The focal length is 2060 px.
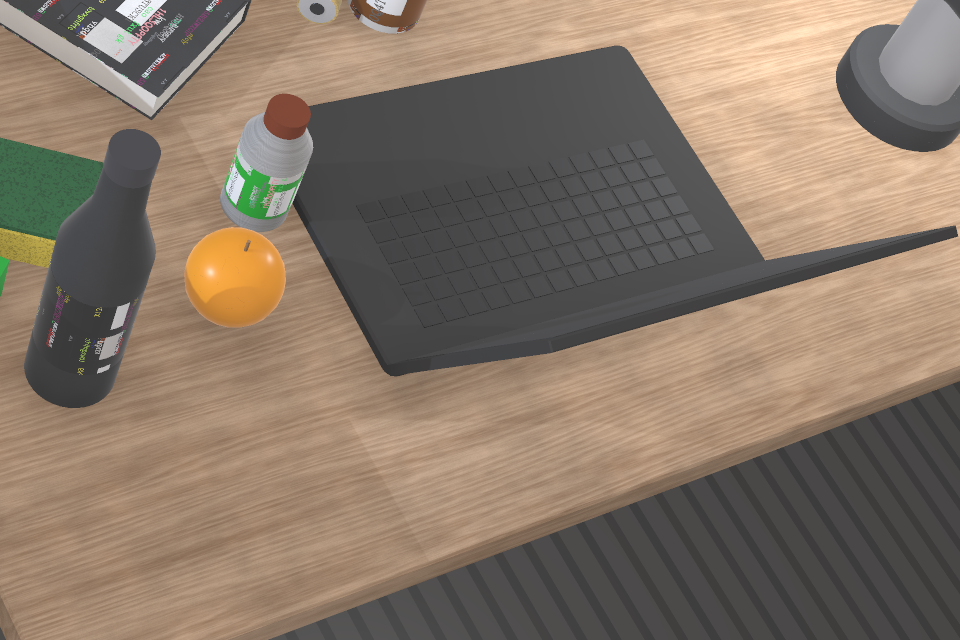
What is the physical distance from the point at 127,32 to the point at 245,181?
0.535 ft

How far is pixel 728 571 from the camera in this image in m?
2.321

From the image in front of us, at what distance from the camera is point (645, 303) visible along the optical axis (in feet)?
4.536

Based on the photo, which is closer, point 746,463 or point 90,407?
point 90,407

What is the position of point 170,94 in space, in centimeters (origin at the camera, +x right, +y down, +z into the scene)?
(-22.7, -16.5, 151.1)

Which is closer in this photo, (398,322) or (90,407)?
(90,407)

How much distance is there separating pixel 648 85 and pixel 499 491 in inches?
16.54

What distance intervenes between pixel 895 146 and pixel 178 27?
61.4 cm

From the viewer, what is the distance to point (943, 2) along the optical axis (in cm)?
165.2

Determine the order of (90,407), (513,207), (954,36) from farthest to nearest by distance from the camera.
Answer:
(954,36)
(513,207)
(90,407)

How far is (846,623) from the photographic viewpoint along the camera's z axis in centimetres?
233.2

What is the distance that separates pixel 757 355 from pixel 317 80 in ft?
1.291

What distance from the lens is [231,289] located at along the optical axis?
1.366 m

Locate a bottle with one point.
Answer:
(268, 165)

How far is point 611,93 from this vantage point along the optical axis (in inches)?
64.84

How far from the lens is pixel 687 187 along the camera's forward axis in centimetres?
161.4

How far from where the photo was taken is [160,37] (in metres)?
1.509

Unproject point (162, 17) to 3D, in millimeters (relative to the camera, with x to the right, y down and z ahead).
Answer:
(-234, -223, 1521)
